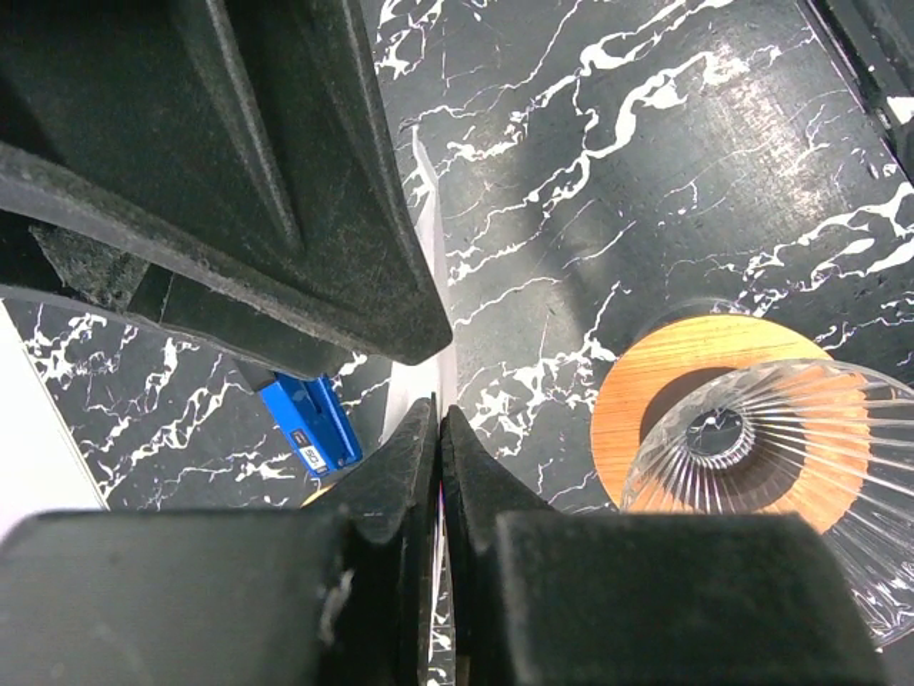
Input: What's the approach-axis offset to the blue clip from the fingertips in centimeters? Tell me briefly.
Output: About 15.6 cm.
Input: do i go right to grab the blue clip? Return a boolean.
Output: False
